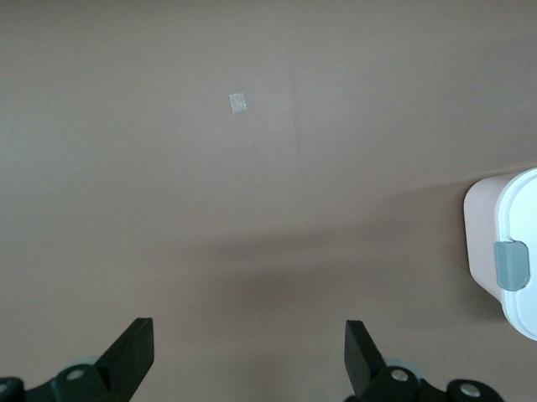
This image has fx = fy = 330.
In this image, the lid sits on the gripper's right.
